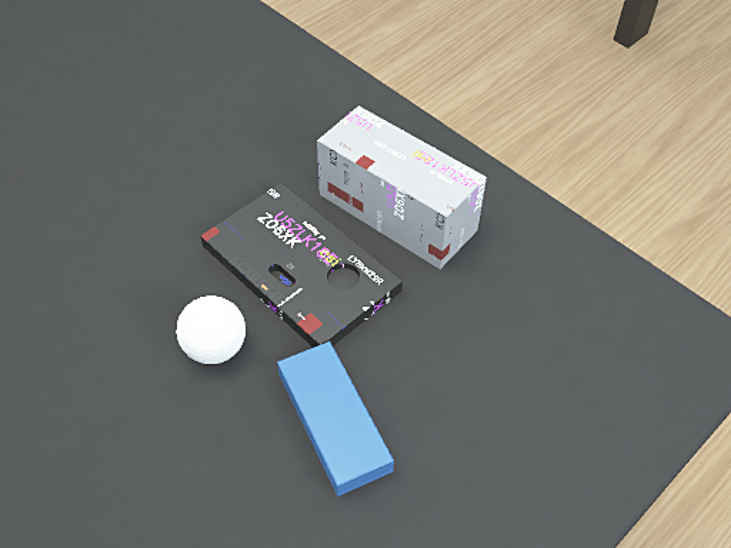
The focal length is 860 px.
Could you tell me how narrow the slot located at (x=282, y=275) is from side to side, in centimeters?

1

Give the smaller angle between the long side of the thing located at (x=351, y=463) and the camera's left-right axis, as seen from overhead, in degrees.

64

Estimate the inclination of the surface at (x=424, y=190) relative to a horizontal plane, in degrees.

0

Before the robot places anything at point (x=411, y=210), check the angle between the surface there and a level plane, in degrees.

90

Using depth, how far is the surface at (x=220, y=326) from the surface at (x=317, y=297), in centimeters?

7

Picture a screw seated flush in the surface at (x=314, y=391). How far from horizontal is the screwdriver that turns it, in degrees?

90

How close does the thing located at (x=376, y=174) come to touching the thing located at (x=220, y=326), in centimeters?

12

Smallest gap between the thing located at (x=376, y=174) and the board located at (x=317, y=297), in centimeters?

2

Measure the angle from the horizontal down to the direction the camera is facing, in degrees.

53

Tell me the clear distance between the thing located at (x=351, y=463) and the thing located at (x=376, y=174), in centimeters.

10

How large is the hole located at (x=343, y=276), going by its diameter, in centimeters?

2

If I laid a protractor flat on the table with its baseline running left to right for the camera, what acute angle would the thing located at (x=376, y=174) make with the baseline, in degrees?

39

